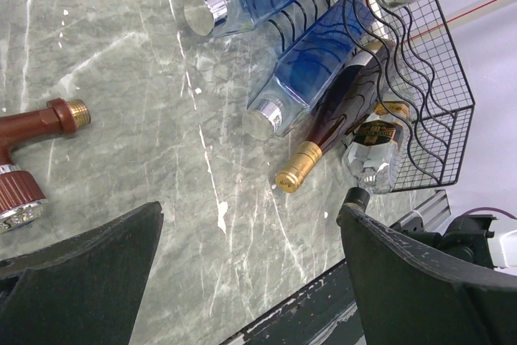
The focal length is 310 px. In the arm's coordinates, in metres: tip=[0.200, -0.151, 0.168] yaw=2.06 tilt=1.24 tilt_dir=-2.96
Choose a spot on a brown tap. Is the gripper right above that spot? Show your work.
Brown tap: at (4, 200)
Going straight down, the gripper lands at: (131, 225)
Error right in the picture ~ -0.089 m
Error up in the picture ~ 0.008 m
Picture right, in the arm's axes = (cos(yaw), sin(yaw)) = (cos(2.06), sin(2.06)) = (-0.470, 0.883)
Picture up, in the arm's axes = (-sin(yaw), cos(yaw)) = (-0.883, -0.470)
Move = error right * picture right + error up * picture up = -0.089 * (-0.470, 0.883) + 0.008 * (-0.883, -0.470) = (0.035, -0.082) m
Goal = tip + move = (0.200, -0.151) + (0.035, -0.082) = (0.235, -0.233) m
Length of the move = sqrt(0.035**2 + (-0.082)**2) = 0.089 m
Lined up (within 0.02 m)? 0.089 >= 0.02, so no
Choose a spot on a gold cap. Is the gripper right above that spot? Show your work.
Gold cap: at (291, 175)
Going straight down, the gripper lands at: (131, 225)
Error right in the picture ~ 0.150 m
Error up in the picture ~ 0.060 m
Picture right, in the arm's axes = (cos(yaw), sin(yaw)) = (cos(2.06), sin(2.06)) = (-0.470, 0.883)
Picture up, in the arm's axes = (-sin(yaw), cos(yaw)) = (-0.883, -0.470)
Move = error right * picture right + error up * picture up = 0.150 * (-0.470, 0.883) + 0.060 * (-0.883, -0.470) = (-0.123, 0.104) m
Goal = tip + move = (0.200, -0.151) + (-0.123, 0.104) = (0.077, -0.047) m
Length of the move = sqrt((-0.123)**2 + 0.104**2) = 0.161 m
Lined up (within 0.02 m)? 0.161 >= 0.02, so no
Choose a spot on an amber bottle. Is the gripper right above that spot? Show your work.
Amber bottle: at (349, 100)
Going straight down, the gripper lands at: (131, 225)
Error right in the picture ~ 0.244 m
Error up in the picture ~ 0.176 m
Picture right, in the arm's axes = (cos(yaw), sin(yaw)) = (cos(2.06), sin(2.06)) = (-0.470, 0.883)
Picture up, in the arm's axes = (-sin(yaw), cos(yaw)) = (-0.883, -0.470)
Move = error right * picture right + error up * picture up = 0.244 * (-0.470, 0.883) + 0.176 * (-0.883, -0.470) = (-0.270, 0.133) m
Goal = tip + move = (0.200, -0.151) + (-0.270, 0.133) = (-0.070, -0.018) m
Length of the move = sqrt((-0.270)**2 + 0.133**2) = 0.301 m
Lined up (within 0.02 m)? 0.301 >= 0.02, so no
